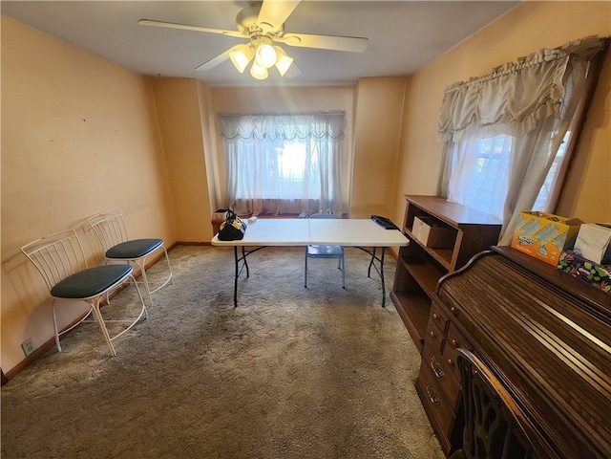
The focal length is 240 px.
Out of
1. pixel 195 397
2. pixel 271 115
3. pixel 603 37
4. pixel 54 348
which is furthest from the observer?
pixel 271 115

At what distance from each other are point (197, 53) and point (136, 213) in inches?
74.1

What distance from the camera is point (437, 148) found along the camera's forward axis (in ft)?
7.81

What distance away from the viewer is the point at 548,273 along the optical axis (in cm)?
94

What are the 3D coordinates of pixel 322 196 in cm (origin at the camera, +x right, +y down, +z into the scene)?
(27, -52, 374)

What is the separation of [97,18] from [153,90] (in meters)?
1.60

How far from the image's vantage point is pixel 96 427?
4.30 feet

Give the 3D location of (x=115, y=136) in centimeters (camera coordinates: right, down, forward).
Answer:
(-202, -99, 249)

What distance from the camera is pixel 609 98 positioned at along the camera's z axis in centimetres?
103

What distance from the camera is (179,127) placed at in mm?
3182

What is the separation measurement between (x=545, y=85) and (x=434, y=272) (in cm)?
139

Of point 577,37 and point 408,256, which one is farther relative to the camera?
point 408,256

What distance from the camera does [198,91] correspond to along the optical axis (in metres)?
3.06

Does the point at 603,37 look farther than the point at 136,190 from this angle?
No

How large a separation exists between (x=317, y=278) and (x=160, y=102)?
3062 millimetres

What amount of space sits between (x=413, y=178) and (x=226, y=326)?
2.63 meters

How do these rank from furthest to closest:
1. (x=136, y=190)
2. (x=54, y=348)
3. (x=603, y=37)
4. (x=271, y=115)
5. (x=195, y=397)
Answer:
(x=271, y=115) > (x=136, y=190) > (x=54, y=348) > (x=195, y=397) > (x=603, y=37)

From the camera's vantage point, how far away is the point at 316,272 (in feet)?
9.67

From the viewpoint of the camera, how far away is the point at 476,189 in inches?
73.0

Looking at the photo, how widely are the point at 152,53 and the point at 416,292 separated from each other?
11.2 feet

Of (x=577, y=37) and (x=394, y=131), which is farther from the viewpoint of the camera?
(x=394, y=131)

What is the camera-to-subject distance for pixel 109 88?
2412 mm

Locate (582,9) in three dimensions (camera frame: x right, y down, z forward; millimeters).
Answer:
(1303, -1034, 1104)
